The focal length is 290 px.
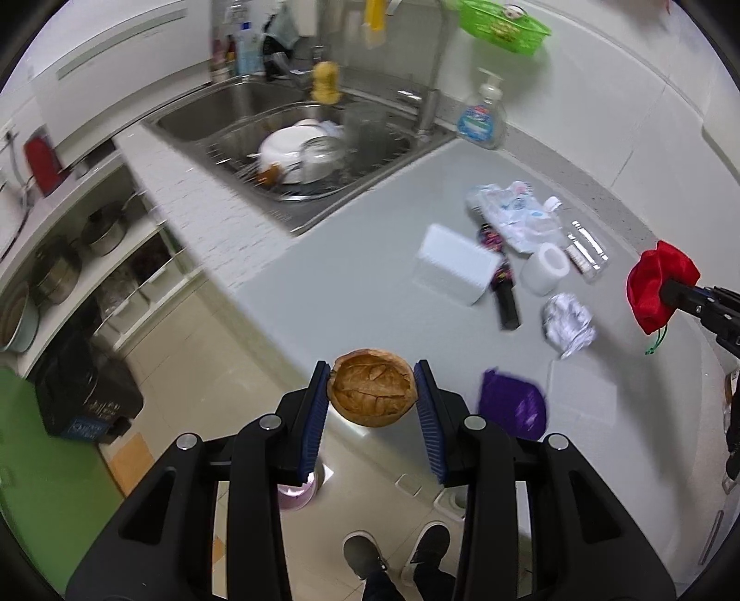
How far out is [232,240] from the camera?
0.923 ft

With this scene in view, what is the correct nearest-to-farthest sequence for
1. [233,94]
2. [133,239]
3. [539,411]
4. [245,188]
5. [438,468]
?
[438,468] < [539,411] < [245,188] < [233,94] < [133,239]

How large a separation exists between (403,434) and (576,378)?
0.645ft

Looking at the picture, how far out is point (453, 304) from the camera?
265 mm

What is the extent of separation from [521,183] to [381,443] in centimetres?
36.7

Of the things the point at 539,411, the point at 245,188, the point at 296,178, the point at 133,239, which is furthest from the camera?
the point at 133,239

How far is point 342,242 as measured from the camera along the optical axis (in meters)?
0.293

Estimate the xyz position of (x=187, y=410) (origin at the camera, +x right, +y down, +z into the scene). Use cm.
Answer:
(-71.9, 43.5, 88.9)

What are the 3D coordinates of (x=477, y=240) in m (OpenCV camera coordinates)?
(0.128, -0.071, 0.317)

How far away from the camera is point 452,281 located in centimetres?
24.9

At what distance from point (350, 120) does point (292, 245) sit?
252 mm

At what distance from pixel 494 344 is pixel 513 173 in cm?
35.0

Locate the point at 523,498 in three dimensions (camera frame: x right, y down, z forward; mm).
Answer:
(131, 170, 172)

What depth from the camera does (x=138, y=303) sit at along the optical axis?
914 millimetres

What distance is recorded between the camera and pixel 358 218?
12.36 inches

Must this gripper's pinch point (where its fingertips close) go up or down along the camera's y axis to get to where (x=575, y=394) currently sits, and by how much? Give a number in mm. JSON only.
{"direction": "down", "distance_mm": 62}

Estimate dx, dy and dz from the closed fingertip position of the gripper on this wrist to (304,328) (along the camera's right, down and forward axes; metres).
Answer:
(-0.056, -0.010, 0.107)

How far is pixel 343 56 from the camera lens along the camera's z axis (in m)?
0.525

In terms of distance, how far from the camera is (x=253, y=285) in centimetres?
25.5

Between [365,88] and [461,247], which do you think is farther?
[365,88]

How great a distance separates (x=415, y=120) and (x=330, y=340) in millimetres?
446

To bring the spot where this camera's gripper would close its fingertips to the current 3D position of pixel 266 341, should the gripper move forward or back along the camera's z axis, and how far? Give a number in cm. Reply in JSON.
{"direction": "forward", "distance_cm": 10.3}

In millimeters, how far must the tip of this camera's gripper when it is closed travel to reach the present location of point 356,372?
19

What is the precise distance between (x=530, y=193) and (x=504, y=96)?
0.248 meters

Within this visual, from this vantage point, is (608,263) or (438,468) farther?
(608,263)

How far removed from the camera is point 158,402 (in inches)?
34.54

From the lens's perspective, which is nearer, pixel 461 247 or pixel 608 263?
pixel 461 247
